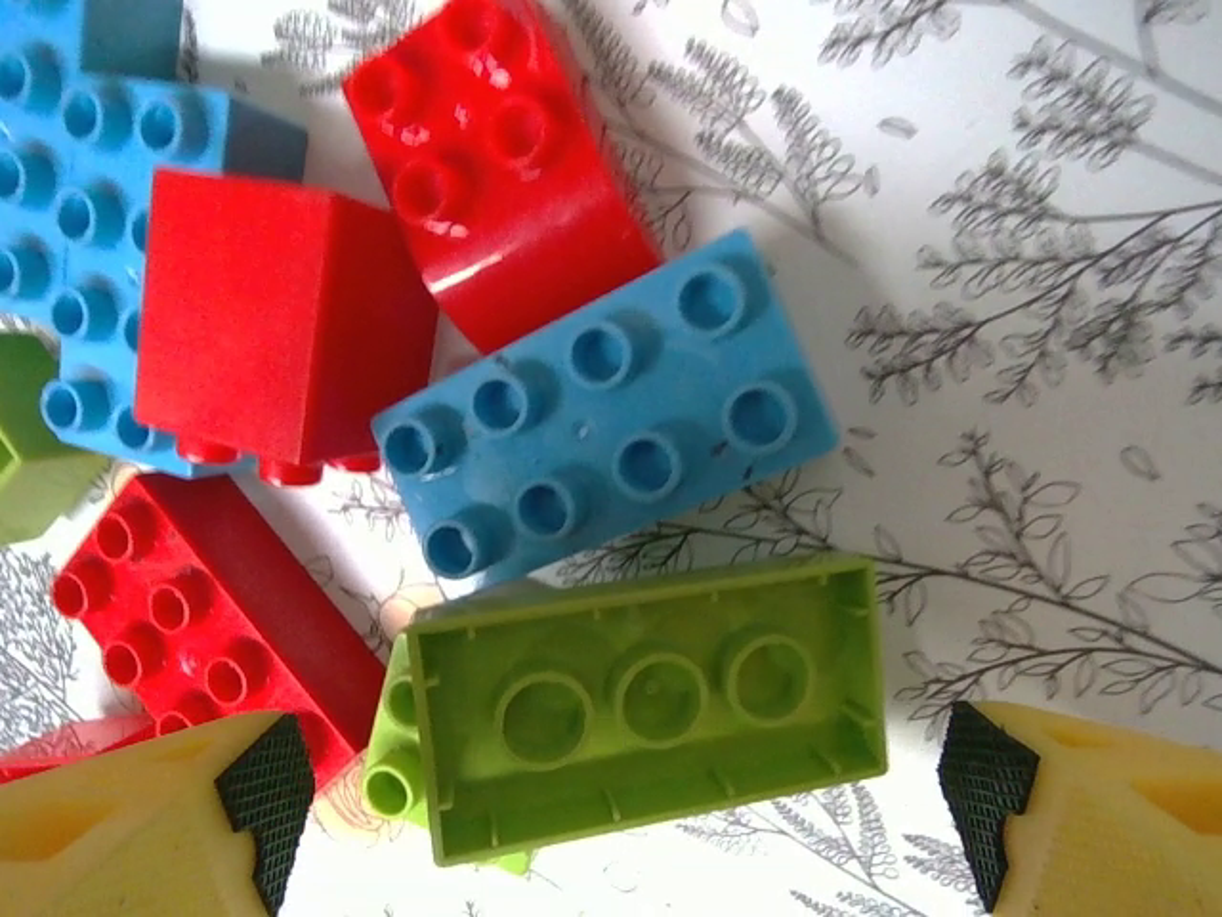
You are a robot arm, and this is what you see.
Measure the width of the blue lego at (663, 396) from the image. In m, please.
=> 0.031 m
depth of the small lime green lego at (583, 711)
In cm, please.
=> 10.0 cm
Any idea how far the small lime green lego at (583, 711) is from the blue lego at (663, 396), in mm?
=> 44 mm
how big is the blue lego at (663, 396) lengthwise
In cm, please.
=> 6.2 cm
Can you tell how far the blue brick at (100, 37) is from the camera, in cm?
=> 12.6 cm
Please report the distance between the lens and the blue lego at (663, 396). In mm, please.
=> 101 mm
